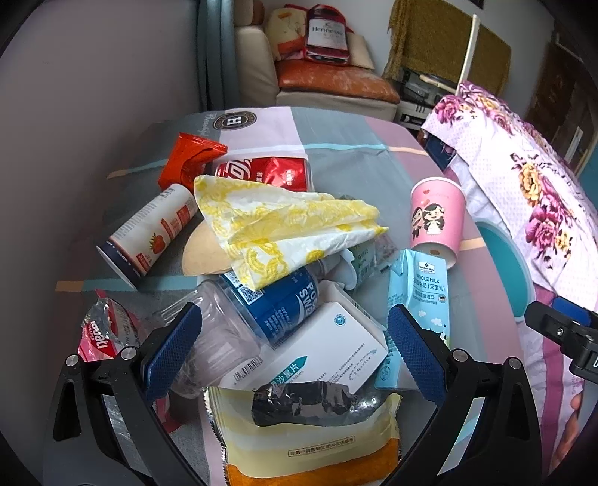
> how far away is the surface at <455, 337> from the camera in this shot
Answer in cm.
18 cm
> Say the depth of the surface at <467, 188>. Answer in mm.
540 mm
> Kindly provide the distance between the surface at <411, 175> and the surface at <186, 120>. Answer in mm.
431 mm
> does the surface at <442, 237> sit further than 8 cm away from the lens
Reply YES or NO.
YES
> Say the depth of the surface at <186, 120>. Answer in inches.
15 in
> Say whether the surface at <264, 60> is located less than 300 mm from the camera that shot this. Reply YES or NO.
NO
